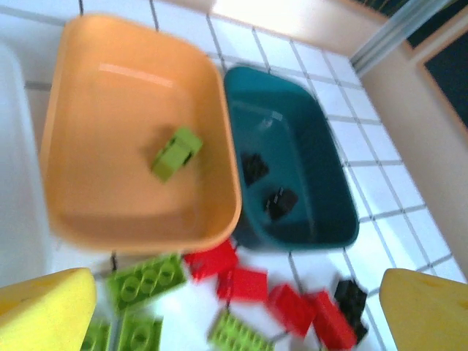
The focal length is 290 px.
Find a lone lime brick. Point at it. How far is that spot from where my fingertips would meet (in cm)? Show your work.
Where the fingertips would meet: pixel (236, 282), depth ≈ 9.4 cm
Lone lime brick: pixel (175, 152), depth ≈ 30.0 cm
Forward = object depth - fingertip depth = 30.0 - 9.4 = 20.6 cm
Right of the fingertips ≈ -6.0 cm
Down from the fingertips ≈ -6.0 cm
Distance = √(forward² + right² + down²) = √(20.6² + (-6.0)² + (-6.0)²) = 22.3 cm
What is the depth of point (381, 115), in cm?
71.6
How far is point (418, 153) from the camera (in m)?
0.646
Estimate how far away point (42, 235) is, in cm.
17.9
